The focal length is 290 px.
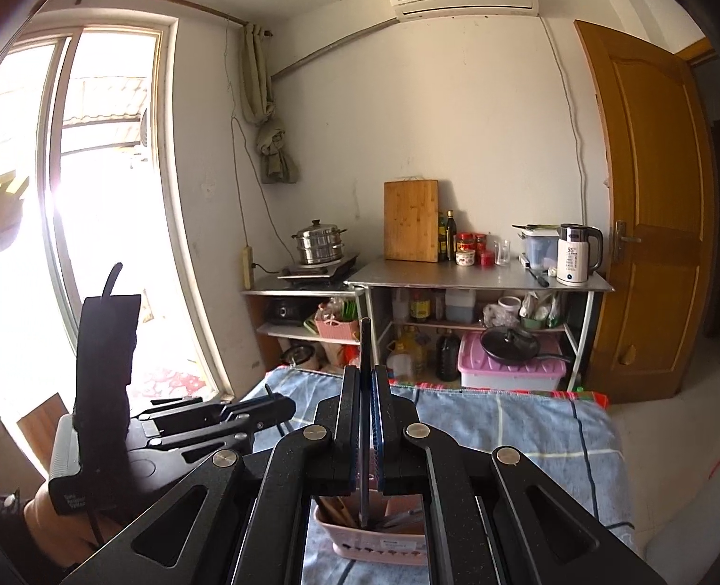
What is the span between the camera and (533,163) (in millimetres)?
1201

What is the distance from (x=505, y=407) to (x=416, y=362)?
1.17 m

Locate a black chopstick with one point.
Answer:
(364, 344)

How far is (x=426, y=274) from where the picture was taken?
51.90 inches

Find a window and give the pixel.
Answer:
(105, 198)

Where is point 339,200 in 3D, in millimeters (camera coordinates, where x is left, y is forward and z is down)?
(121, 1691, -553)

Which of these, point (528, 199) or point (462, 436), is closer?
point (462, 436)

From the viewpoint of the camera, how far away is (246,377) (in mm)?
1614

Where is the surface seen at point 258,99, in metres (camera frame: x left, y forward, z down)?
(0.592, 1.349, -1.133)

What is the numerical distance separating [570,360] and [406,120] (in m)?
1.49

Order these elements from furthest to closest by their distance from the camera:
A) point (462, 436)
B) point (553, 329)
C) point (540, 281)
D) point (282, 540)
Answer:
point (553, 329) > point (540, 281) > point (462, 436) > point (282, 540)

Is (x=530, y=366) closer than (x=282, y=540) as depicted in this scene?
No

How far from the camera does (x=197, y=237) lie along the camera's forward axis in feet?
4.18

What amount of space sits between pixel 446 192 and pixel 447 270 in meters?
0.44

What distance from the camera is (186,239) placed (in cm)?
122.1

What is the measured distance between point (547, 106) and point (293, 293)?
5.489 ft

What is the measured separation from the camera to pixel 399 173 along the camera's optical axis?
1.51 metres

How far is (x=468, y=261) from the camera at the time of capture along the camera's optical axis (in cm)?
137.5

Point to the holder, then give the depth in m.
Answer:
(378, 546), 0.230 m

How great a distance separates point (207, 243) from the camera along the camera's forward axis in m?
1.33
